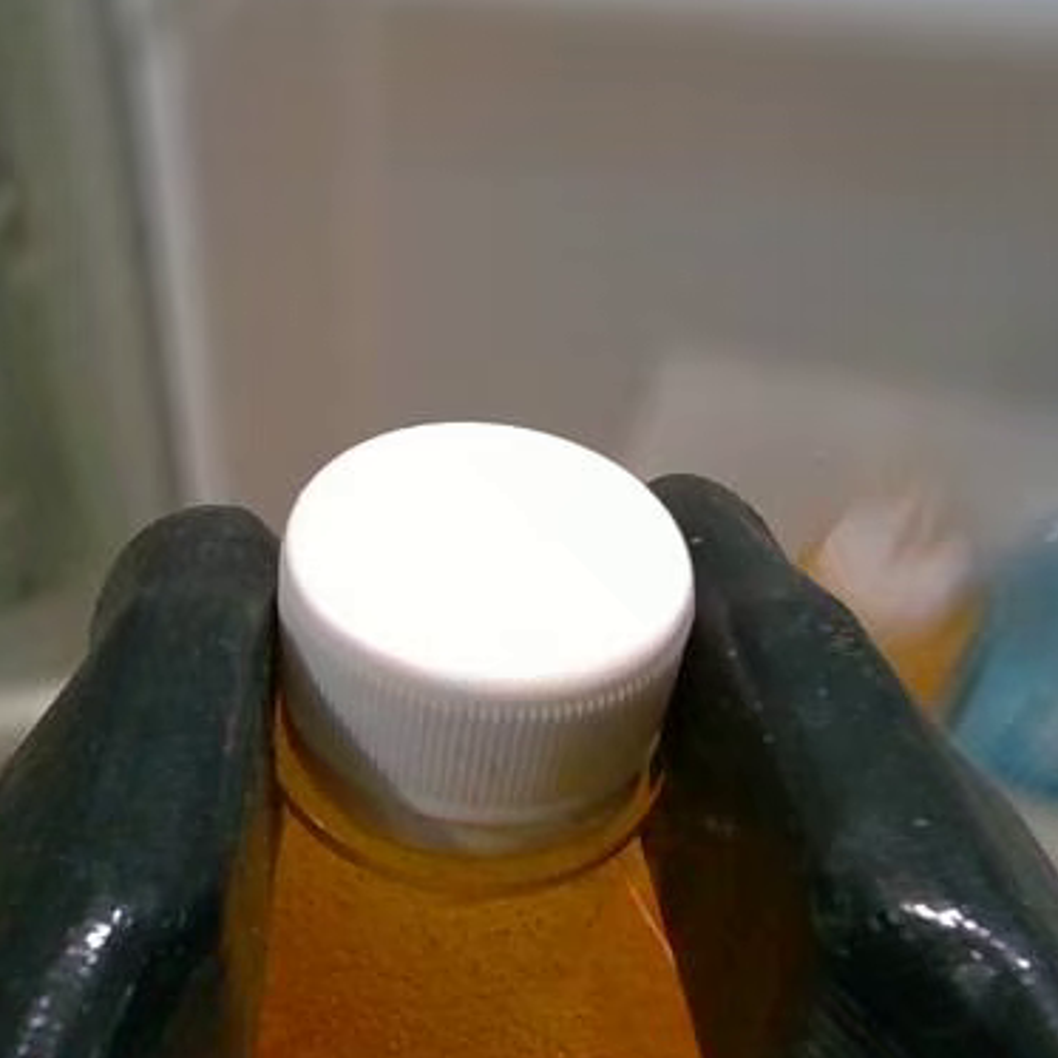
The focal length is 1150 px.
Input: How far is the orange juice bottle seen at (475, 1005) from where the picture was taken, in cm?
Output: about 8.7 centimeters
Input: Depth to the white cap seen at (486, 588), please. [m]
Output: about 0.075 meters
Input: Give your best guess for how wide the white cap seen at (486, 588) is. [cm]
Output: about 2.6 centimeters
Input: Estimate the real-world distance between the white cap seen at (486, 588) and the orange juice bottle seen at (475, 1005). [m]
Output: about 0.035 meters
